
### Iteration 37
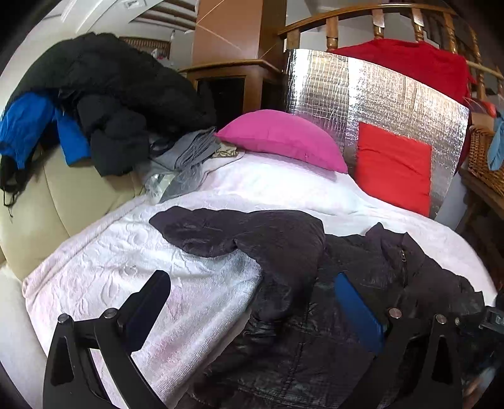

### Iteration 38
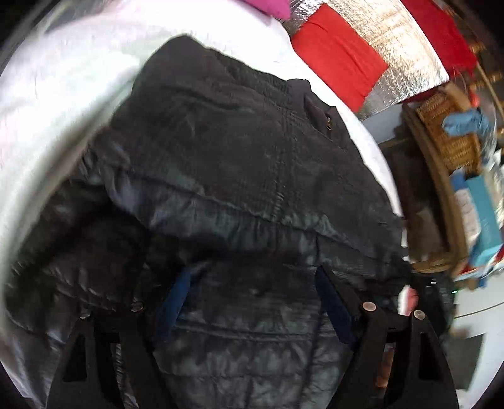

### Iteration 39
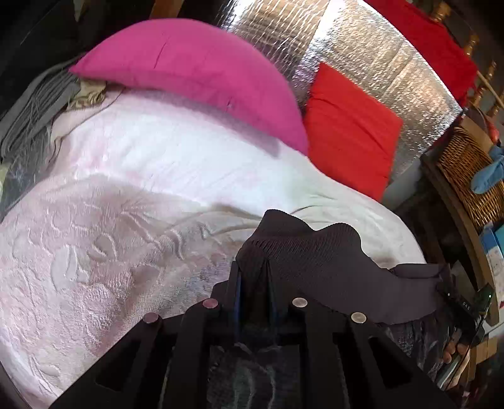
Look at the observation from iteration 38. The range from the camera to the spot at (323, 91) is 15.3 inches.
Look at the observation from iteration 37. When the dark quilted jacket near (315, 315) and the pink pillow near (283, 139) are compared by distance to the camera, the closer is the dark quilted jacket.
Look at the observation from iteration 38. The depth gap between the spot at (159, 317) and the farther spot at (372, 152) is 16.3 inches.
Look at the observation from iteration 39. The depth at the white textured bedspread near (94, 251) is 6.5 inches.
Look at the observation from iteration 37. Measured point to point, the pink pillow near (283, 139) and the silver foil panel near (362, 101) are 22.2 inches apart.
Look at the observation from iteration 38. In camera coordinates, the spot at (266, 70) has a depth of 10.5 inches.
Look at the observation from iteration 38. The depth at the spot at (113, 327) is 1.9 inches.
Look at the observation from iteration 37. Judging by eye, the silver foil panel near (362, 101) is 26.3 inches from the camera.
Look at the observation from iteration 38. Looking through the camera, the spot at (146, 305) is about 2.5 inches away.
